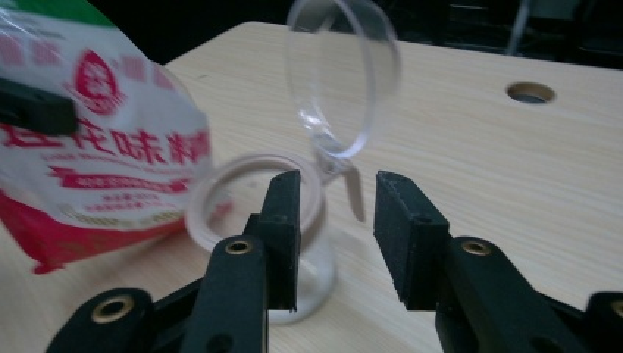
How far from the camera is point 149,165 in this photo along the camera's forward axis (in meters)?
0.199

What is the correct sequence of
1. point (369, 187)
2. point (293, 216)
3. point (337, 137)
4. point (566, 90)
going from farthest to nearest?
1. point (566, 90)
2. point (369, 187)
3. point (337, 137)
4. point (293, 216)

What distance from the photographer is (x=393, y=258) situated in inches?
3.53

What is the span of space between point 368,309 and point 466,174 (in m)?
0.158

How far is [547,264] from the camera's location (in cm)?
22.4

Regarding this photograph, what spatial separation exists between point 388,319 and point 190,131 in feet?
0.592

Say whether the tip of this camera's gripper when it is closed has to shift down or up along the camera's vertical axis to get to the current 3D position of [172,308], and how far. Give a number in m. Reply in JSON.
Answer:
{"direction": "down", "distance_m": 0.018}

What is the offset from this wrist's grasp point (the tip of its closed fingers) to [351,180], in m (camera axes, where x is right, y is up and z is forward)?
(0.019, 0.006, 0.098)

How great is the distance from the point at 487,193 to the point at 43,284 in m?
0.388

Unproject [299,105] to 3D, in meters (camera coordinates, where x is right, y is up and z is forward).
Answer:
(-0.007, 0.043, 0.191)

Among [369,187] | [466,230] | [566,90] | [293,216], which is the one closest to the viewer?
[293,216]

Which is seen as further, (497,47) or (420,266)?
(497,47)

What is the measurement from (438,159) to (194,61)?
0.453m

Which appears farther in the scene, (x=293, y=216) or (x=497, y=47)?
(x=497, y=47)

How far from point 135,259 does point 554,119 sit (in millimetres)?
428

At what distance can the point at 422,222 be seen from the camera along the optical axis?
7.6 cm

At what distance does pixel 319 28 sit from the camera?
0.174 m

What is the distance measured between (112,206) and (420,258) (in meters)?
0.195

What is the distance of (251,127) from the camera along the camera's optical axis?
39.0cm

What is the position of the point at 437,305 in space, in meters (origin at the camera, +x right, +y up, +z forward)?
(0.032, -0.033, 0.081)

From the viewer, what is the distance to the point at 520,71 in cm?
39.8

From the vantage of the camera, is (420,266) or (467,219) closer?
(420,266)

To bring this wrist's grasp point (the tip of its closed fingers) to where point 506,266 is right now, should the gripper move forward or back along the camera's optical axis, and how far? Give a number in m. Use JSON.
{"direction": "back", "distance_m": 0.047}

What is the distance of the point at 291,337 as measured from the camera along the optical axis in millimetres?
212

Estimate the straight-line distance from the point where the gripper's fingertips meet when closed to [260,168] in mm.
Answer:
105

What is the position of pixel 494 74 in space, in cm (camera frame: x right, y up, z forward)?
(23.4, 13.1, 40.1)

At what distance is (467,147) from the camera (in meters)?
0.315
